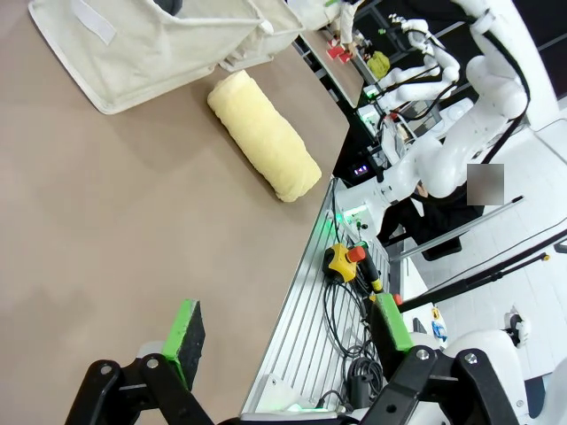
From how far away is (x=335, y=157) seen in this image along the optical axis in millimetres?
820

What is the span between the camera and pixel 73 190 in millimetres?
249

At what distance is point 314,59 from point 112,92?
190.9 cm

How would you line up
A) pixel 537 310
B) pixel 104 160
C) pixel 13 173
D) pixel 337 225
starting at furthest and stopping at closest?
pixel 537 310 > pixel 337 225 > pixel 104 160 > pixel 13 173

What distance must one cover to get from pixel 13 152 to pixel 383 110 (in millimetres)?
2101

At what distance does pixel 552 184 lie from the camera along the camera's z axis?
2239 millimetres

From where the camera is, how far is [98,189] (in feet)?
0.893

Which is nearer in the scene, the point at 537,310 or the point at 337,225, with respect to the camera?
the point at 337,225

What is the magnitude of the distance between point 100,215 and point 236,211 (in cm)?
19.1

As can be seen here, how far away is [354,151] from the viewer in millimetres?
2184

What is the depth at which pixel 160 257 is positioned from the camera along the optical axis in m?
0.301

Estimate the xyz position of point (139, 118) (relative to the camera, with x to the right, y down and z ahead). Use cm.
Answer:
(-17.3, -12.0, 34.7)

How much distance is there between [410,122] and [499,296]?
1781mm

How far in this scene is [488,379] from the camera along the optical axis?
0.080 m

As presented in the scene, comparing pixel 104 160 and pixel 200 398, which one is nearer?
pixel 200 398

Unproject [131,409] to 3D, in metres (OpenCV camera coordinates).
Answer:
(-0.055, 0.070, 0.093)

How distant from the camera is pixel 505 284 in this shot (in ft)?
6.358

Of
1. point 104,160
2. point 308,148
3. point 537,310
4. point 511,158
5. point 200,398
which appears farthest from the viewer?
point 511,158

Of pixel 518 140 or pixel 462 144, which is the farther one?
pixel 518 140

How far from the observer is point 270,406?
1.569 ft

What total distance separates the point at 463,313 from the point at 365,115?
158.3cm

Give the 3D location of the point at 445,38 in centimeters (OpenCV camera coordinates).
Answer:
(218.9, -243.0, 349.7)

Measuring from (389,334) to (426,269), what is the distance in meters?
2.886
